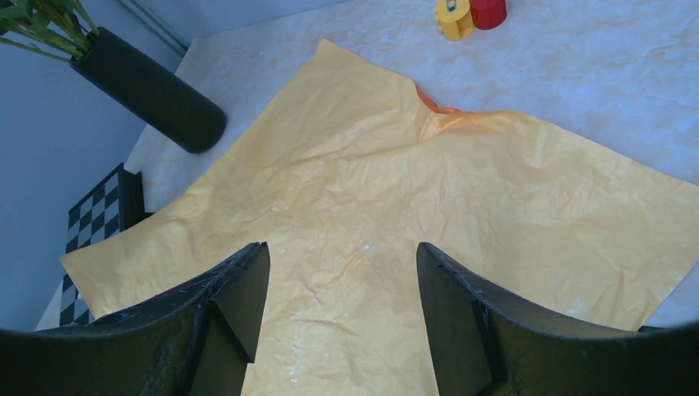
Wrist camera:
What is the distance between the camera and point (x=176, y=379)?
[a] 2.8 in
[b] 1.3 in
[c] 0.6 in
[a] 2.8 in
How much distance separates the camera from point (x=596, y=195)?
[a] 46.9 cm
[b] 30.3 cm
[b] 30.3 cm
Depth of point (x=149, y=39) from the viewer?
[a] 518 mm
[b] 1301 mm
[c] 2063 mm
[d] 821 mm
[d] 821 mm
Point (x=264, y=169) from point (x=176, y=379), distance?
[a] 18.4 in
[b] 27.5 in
[a] 18.4 in
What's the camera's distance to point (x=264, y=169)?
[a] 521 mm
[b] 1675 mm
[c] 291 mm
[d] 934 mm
[a] 521 mm
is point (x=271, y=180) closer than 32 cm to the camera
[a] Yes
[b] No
[b] No
